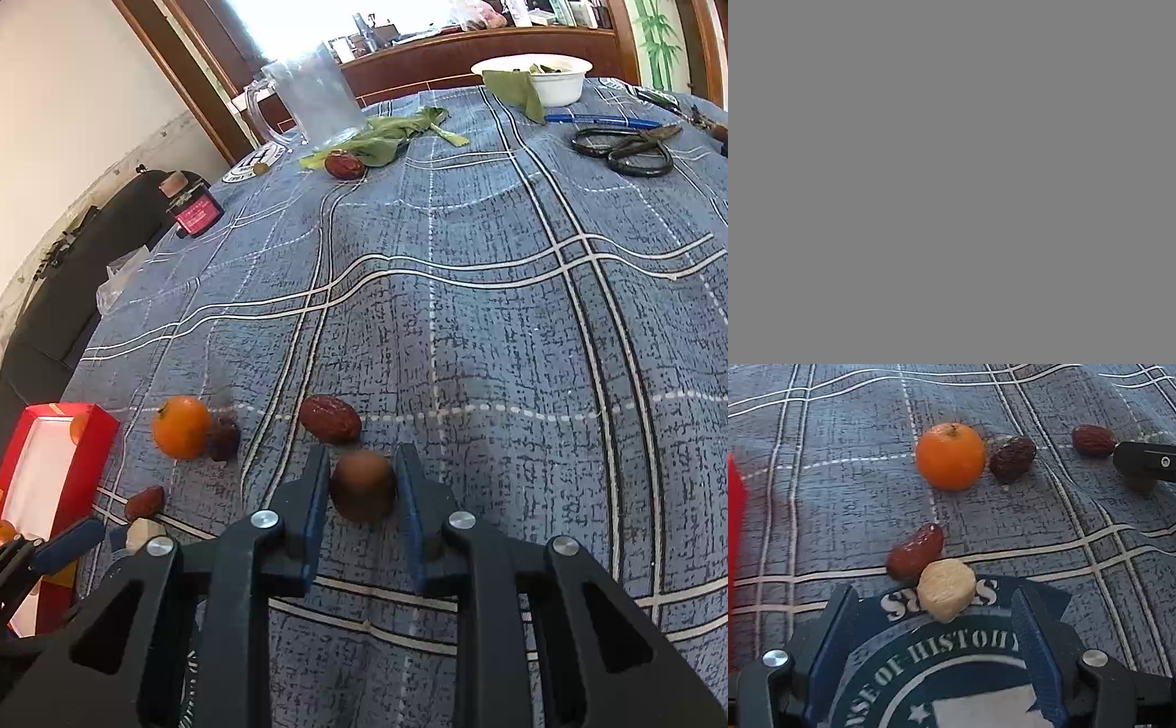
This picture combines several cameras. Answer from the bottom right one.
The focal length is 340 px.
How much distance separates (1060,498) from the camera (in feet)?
0.57

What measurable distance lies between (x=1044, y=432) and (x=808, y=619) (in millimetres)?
172

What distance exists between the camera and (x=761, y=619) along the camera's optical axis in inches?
5.26

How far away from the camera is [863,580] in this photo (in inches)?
5.88

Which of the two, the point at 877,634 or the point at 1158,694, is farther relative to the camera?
the point at 877,634

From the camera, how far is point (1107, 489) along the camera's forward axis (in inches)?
7.17

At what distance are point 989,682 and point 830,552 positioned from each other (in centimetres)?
9.1

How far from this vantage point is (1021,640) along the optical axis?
0.10 metres

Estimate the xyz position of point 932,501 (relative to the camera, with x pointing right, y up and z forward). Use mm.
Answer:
(-10, 22, 172)

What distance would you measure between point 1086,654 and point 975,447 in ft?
0.37

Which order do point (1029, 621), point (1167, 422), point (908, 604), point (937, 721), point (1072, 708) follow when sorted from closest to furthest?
point (1072, 708)
point (1029, 621)
point (937, 721)
point (908, 604)
point (1167, 422)

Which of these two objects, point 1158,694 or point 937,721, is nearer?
point 1158,694

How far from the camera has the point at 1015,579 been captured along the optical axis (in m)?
0.15

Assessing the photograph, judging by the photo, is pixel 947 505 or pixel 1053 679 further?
pixel 947 505

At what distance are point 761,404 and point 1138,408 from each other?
275mm

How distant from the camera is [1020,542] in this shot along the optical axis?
0.16 meters

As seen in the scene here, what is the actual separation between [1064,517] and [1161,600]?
66mm

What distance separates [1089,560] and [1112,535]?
0.063ft

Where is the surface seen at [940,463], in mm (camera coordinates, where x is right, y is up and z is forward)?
(-6, 39, 158)

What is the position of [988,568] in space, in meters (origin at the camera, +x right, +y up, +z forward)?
(0.016, -0.011, 0.154)

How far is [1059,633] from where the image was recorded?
91mm

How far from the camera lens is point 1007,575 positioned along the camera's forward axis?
0.15 metres

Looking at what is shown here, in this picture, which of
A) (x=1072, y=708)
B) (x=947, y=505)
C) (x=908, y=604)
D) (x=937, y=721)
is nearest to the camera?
(x=1072, y=708)
